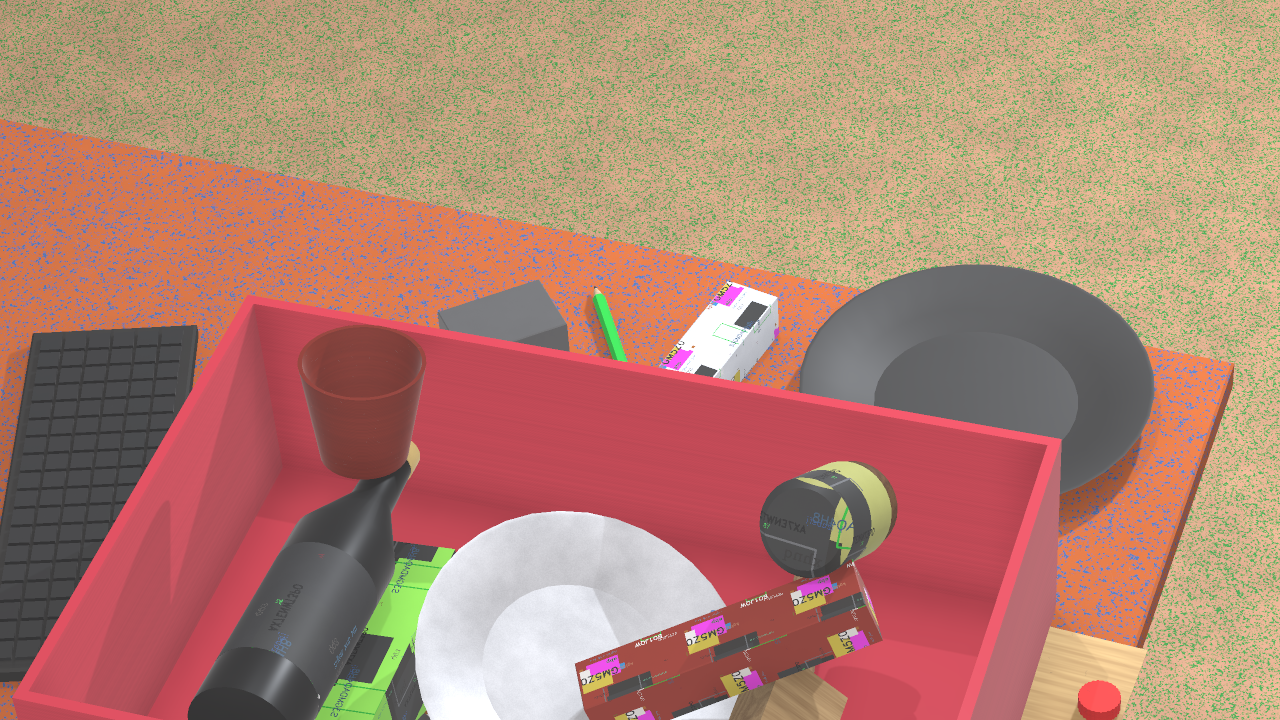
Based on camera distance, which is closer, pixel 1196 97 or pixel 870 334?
pixel 870 334

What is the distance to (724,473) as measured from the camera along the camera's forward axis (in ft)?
8.175

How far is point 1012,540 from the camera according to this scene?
2.447 metres

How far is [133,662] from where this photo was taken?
242.3 cm

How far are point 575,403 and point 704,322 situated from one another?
0.710 ft

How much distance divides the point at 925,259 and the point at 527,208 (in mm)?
436

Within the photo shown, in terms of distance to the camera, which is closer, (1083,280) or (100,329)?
(100,329)

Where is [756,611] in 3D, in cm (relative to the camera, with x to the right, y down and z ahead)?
(7.7, 16.7, 231.9)

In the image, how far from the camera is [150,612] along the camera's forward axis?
2.437m

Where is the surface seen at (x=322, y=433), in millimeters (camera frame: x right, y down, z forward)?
(-221, 51, 2434)

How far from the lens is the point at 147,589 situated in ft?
7.955

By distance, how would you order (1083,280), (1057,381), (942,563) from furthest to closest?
(1083,280)
(1057,381)
(942,563)

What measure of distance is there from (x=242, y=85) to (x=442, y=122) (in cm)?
24.5

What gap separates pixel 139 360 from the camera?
2714 millimetres

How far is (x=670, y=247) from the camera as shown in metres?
3.715

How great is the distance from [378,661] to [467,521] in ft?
0.734

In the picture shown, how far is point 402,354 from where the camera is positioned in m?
2.462

